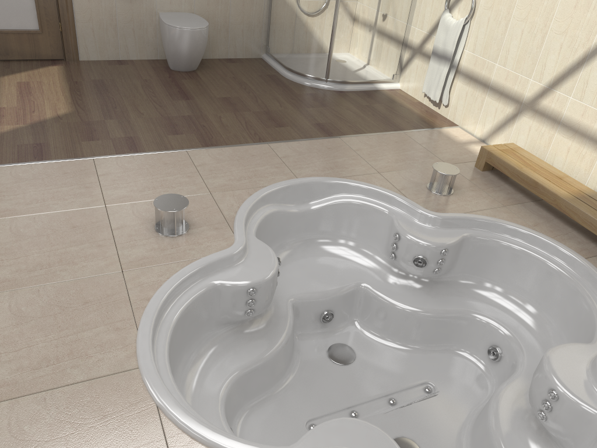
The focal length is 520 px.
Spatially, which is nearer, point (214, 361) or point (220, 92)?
point (214, 361)

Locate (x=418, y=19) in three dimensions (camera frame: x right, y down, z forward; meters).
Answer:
(0.93, -1.58, 4.01)

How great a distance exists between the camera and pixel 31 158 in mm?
2679

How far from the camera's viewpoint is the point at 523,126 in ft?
10.7

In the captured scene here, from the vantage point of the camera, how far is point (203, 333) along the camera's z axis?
7.17ft

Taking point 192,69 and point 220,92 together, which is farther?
point 192,69

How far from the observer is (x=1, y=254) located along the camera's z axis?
79.9 inches

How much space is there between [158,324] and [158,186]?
93cm

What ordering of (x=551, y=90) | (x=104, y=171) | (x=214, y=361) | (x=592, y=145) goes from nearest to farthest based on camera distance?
1. (x=214, y=361)
2. (x=104, y=171)
3. (x=592, y=145)
4. (x=551, y=90)

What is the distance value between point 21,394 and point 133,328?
1.26ft

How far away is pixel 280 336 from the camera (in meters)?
2.36

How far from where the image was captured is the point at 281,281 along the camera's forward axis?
2693 mm

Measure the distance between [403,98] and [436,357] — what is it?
2245mm

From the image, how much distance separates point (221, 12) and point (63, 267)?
3005 millimetres

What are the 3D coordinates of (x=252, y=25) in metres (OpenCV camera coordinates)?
(-0.40, -1.71, 4.46)

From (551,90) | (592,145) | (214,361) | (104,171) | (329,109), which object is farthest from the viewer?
(329,109)

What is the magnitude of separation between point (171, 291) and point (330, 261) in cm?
115

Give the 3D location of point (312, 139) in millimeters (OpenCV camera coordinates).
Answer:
(91, -538, 3277)

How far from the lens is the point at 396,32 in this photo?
4.07m

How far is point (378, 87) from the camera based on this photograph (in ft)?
14.0

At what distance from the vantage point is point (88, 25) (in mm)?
3938

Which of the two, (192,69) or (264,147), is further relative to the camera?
(192,69)

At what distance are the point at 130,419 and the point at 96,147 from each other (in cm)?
180
